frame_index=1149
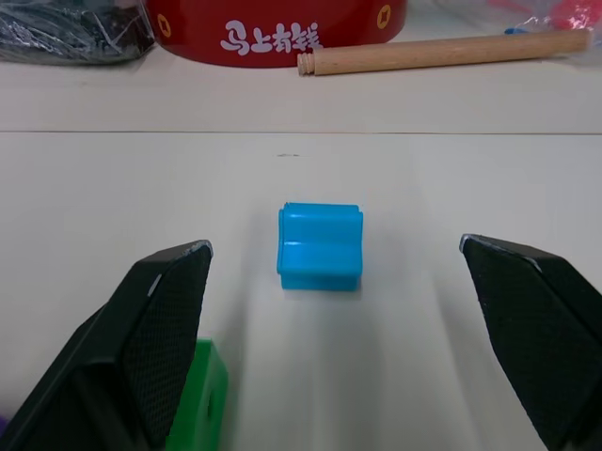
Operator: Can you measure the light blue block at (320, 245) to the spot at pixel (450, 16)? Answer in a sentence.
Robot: It comes to 28.8 cm.
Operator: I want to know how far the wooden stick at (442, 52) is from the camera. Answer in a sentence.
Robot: The depth is 23.8 cm.
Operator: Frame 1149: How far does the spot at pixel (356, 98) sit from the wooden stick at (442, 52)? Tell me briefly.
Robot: Best guess: 6.6 cm.
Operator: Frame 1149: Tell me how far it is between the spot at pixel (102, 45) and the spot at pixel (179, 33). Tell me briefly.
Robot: Just about 5.3 cm.
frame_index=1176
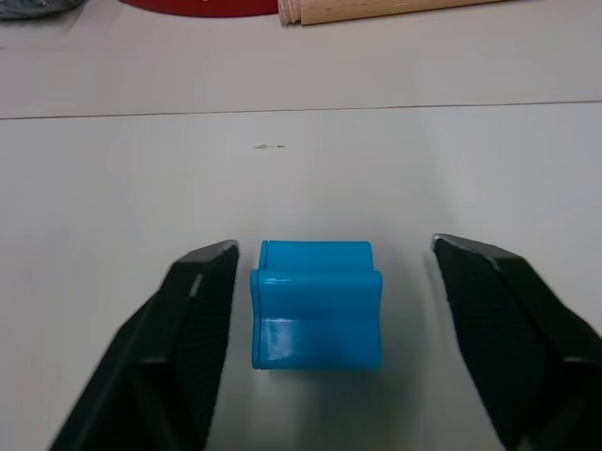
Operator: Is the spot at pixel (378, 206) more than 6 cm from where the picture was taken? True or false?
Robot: true
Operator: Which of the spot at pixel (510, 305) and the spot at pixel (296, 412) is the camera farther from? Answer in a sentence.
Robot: That's the spot at pixel (296, 412).
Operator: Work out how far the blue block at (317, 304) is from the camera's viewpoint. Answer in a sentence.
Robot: Its depth is about 8.7 cm.
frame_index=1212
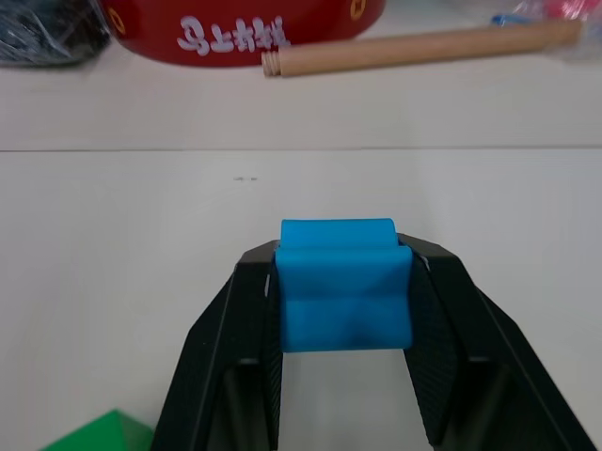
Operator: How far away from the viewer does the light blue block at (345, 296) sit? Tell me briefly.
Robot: About 8.1 cm.
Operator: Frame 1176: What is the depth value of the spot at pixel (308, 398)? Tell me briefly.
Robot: About 9.4 cm from the camera.
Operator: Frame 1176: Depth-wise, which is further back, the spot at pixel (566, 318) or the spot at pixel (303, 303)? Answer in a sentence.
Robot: The spot at pixel (303, 303) is farther.
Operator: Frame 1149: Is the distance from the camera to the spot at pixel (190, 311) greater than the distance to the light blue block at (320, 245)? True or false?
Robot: false
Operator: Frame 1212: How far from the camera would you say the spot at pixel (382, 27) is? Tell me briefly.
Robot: 25.6 cm.
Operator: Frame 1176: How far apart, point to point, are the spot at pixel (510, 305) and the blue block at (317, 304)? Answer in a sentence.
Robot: The distance is about 4.0 cm.
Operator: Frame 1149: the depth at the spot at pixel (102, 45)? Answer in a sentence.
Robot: It's roughly 25.2 cm from the lens.
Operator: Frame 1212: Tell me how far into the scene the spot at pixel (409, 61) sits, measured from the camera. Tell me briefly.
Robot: Somewhere near 22.5 cm.
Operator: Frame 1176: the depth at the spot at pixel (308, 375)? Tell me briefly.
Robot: Looks like 9.8 cm.
